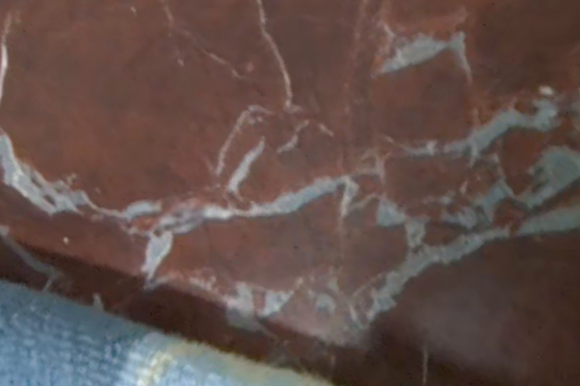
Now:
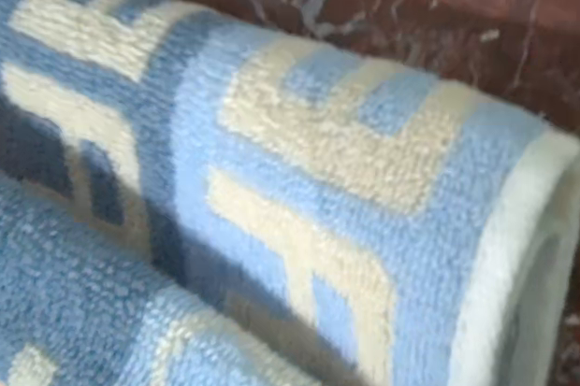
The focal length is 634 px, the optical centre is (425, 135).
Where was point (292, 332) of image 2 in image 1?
out of view
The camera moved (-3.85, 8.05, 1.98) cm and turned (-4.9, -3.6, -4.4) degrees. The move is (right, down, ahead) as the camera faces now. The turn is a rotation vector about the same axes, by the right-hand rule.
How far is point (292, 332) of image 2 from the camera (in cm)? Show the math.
In image 1: out of view, so can't triangulate
Estimated depth ≈ 11.0 cm
